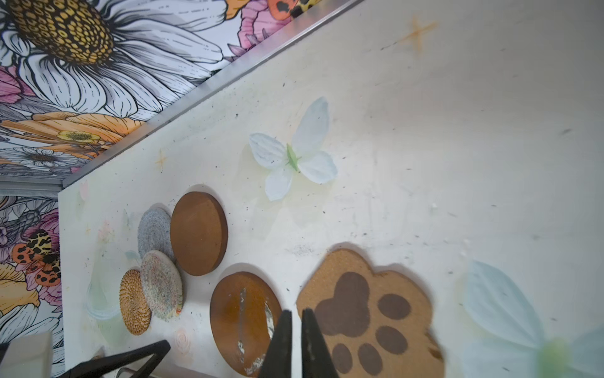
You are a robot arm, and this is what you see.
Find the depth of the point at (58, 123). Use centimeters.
37.5cm

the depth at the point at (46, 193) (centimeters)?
62.5cm

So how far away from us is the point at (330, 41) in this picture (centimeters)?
21.4cm

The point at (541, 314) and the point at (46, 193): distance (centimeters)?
103.0cm

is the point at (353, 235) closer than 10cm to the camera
No

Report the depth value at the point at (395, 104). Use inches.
7.3in

